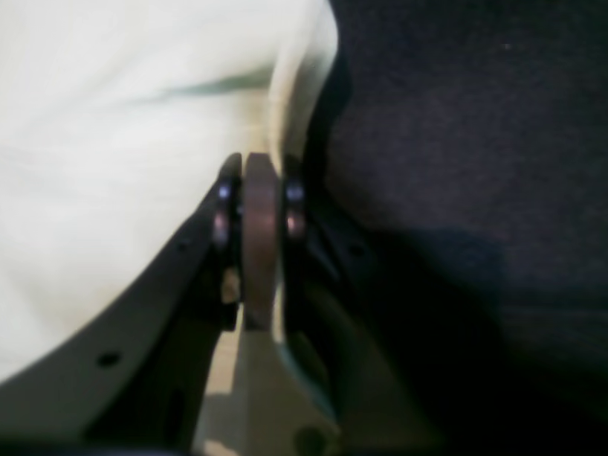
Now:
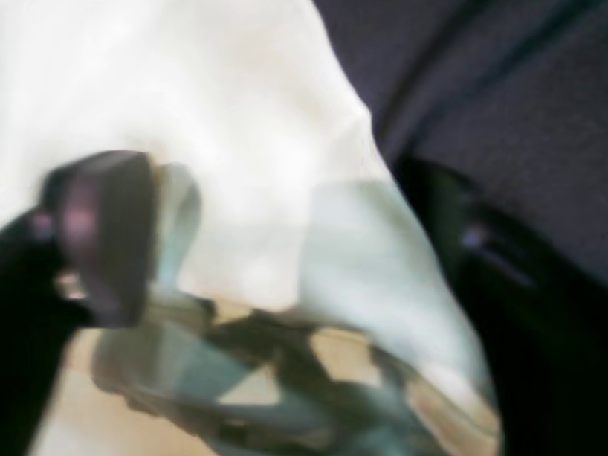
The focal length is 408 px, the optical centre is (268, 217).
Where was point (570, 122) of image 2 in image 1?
[463, 138]
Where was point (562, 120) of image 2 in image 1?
[456, 137]
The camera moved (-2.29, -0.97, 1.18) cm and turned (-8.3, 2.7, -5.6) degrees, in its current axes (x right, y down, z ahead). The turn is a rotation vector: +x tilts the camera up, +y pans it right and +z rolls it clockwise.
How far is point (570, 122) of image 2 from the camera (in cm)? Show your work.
Match in image 1: (463, 138)
Lens distortion: small
Without the rotation = (463, 138) rotated by (8.3, -2.7, 5.6) degrees = (456, 96)
Parallax in x = 456 - 570 = -114 px
Pixels from centre = 456 - 268 = 188 px
Depth = (focal length · move right - pixels from centre · move ahead) / parallax = (408 · (-2.29) - 188 · 1.18) / (-114) = (-934.32 - 221.84) / (-114) = -1156.16 / (-114) = 10.1 cm
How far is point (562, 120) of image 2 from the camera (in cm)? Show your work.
Match in image 1: (456, 137)
Lens distortion: small
Without the rotation = (456, 137) rotated by (8.3, -2.7, 5.6) degrees = (449, 94)
Parallax in x = 449 - 562 = -113 px
Pixels from centre = 449 - 268 = 181 px
Depth = (focal length · move right - pixels from centre · move ahead) / parallax = (408 · (-2.29) - 181 · 1.18) / (-113) = (-934.32 - 213.58) / (-113) = -1147.9 / (-113) = 10.2 cm
